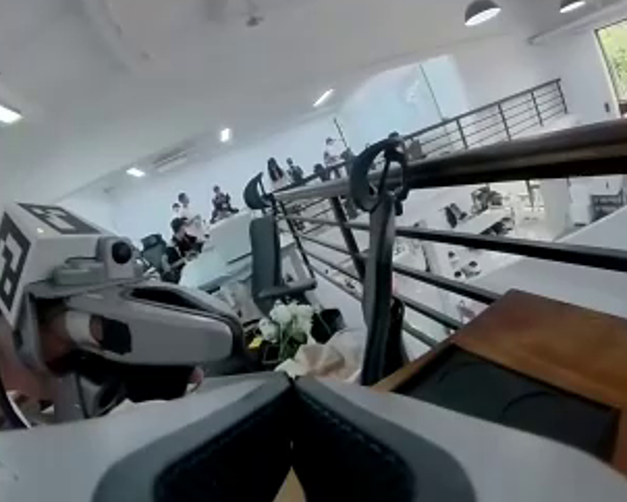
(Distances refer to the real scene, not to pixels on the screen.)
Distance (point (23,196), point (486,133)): 8.3 meters
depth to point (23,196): 3.6 meters
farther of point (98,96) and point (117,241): point (98,96)
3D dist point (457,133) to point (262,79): 3.8 meters
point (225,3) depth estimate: 3.4 meters
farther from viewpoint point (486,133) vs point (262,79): point (486,133)
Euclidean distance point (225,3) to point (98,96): 2.2 meters
